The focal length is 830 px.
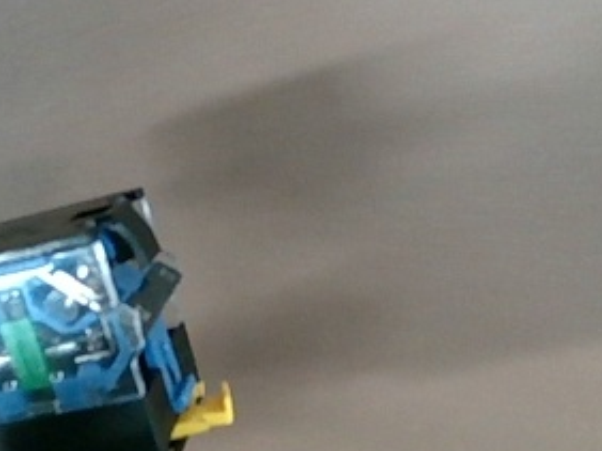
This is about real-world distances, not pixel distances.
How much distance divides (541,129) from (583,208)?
2.1 cm

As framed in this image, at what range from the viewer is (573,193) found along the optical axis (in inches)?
7.29

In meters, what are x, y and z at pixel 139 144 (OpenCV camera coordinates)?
(-0.035, -0.018, 0.178)

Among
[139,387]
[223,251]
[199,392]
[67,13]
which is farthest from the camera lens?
[223,251]

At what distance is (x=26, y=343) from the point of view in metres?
0.110

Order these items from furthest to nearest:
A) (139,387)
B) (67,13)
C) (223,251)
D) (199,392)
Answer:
(223,251)
(67,13)
(199,392)
(139,387)

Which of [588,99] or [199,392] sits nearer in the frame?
[199,392]

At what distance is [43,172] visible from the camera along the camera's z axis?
0.180 meters

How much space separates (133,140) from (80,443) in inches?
3.14

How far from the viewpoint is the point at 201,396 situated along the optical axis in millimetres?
140

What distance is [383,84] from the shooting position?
0.174 m

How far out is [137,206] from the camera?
0.129 meters

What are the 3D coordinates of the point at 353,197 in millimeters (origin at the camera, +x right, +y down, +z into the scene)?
(11, -6, 185)

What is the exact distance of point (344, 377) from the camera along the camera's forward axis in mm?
205

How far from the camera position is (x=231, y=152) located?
17.9 centimetres

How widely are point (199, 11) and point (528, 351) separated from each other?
110 millimetres

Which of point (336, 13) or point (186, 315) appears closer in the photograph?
point (336, 13)

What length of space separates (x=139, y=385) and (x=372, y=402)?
0.106 meters

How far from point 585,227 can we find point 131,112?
0.337 feet

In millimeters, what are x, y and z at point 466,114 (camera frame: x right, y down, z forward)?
(34, -23, 177)

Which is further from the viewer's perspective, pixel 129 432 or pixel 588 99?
pixel 588 99

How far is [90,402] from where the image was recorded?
0.112 meters

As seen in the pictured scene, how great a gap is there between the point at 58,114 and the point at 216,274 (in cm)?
5.1
